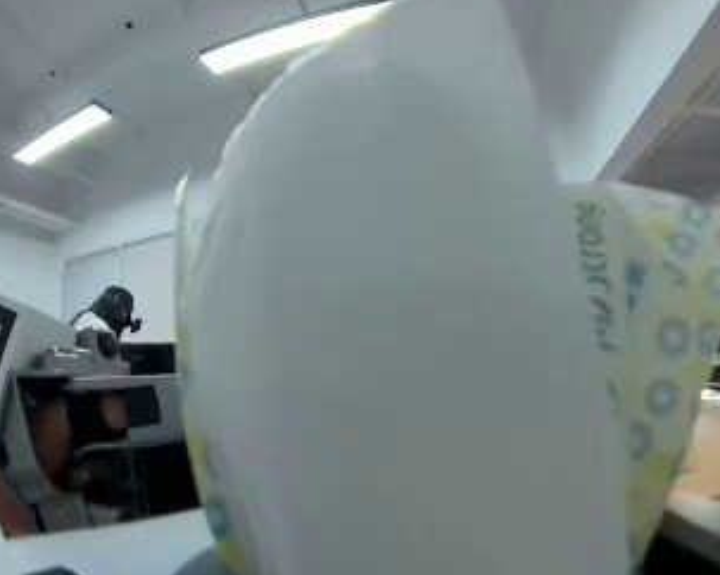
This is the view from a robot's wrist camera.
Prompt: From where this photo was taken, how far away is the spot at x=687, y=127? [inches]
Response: 106.6 in

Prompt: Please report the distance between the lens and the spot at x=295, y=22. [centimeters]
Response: 169.6 cm

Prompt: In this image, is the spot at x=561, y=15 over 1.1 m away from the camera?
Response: yes

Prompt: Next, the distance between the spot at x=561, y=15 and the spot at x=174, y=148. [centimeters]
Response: 359.9 cm

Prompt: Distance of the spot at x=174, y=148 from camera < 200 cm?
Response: no

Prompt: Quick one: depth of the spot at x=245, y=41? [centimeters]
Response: 180.9 cm

